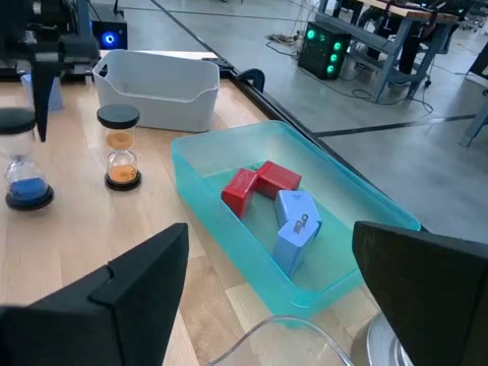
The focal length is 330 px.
For someone facing the camera, would it be right to tell them the blue-capped sand timer is on their left compared to the black cap at x=117, y=116?
Answer:
no
From which side should air be blown at the blue-capped sand timer to move it away from the photo's middle, left or right?
Answer:
right
